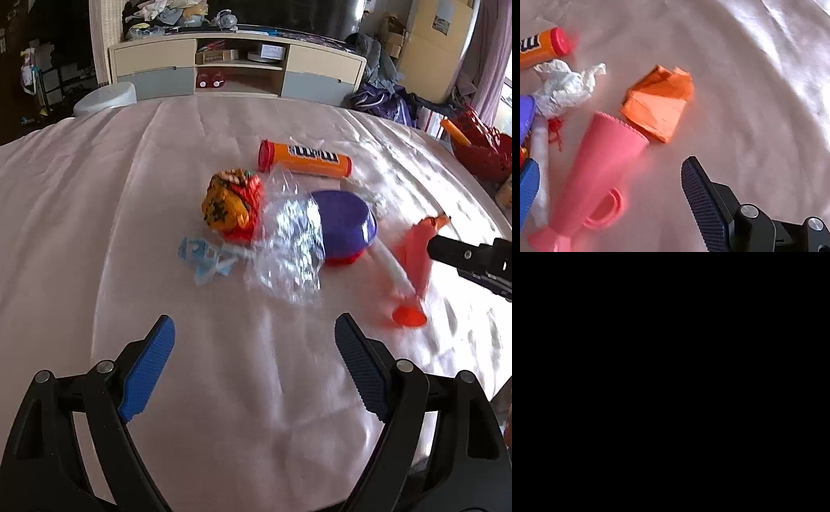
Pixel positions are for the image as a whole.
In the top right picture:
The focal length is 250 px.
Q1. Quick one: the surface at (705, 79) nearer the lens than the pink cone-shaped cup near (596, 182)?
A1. nope

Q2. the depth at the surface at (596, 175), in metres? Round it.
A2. Close to 0.13 m.

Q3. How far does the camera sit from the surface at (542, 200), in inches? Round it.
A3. Looks like 5 in.

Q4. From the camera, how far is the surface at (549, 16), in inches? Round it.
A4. The depth is 9 in.

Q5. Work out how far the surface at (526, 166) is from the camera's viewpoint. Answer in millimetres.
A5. About 96 mm from the camera.

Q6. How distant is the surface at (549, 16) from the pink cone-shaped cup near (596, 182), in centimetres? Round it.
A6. Best guess: 22 cm.

